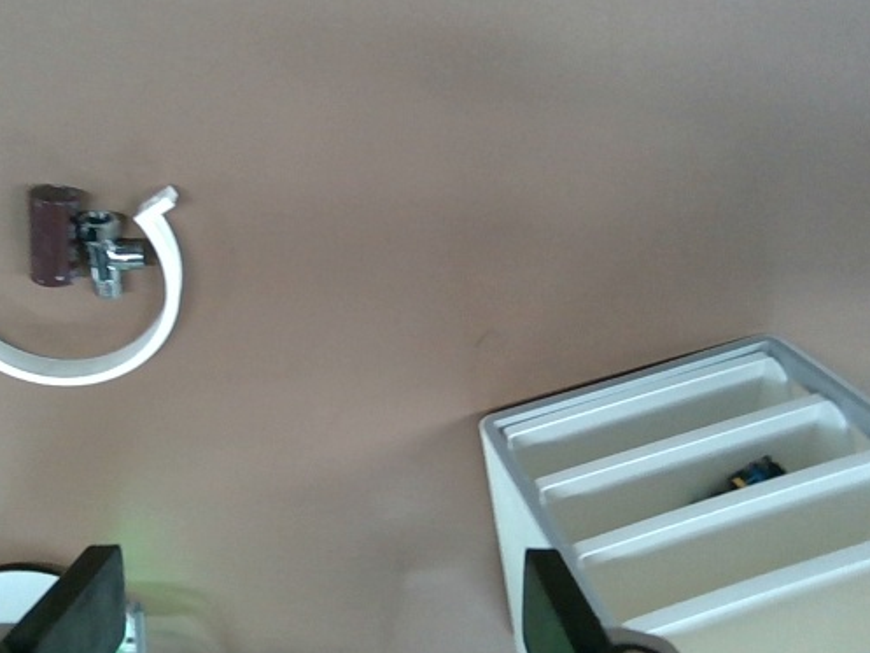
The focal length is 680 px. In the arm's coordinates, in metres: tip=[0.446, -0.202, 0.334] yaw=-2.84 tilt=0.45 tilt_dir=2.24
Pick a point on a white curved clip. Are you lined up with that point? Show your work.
White curved clip: pixel (0, 356)
Going straight down, the gripper lands at: (259, 180)
Offset right in the image: about -0.191 m
Offset up in the image: about -0.108 m
Image right, in the arm's axes = (cos(yaw), sin(yaw)) = (cos(-2.84), sin(-2.84)) = (-0.955, -0.297)
Image up, in the arm's axes = (-sin(yaw), cos(yaw)) = (0.297, -0.955)
Move = offset right * image right + offset up * image up = -0.191 * (-0.955, -0.297) + (-0.108) * (0.297, -0.955) = (0.150, 0.160) m
Goal = tip + move = (0.446, -0.202) + (0.150, 0.160) = (0.596, -0.042) m
Length of the move = sqrt(0.150^2 + 0.160^2) = 0.219 m
Lined up (within 0.02 m)? 0.219 >= 0.02, so no
